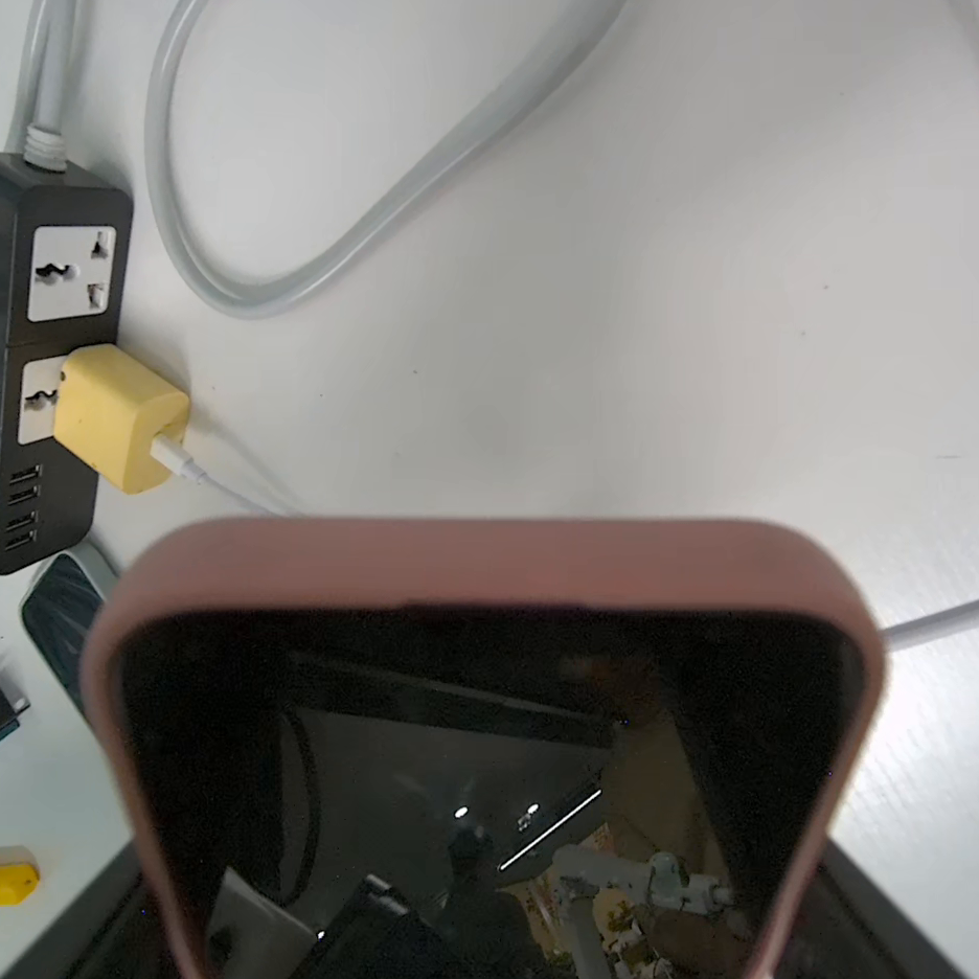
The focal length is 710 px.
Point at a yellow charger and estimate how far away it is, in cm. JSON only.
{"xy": [118, 419], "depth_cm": 27.2}
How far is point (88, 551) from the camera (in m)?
0.331
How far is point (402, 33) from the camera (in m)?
0.219
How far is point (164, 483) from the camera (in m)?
0.308
